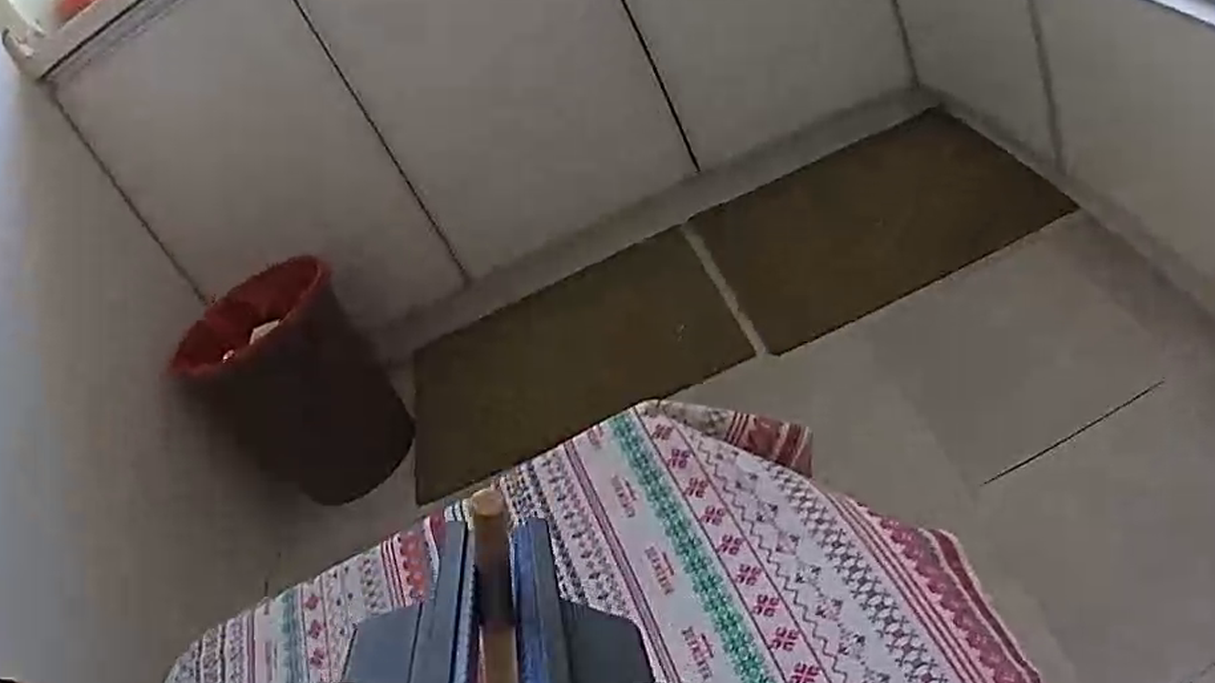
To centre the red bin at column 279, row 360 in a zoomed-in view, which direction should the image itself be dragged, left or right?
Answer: right
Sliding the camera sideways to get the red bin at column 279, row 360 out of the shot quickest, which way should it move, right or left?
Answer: right
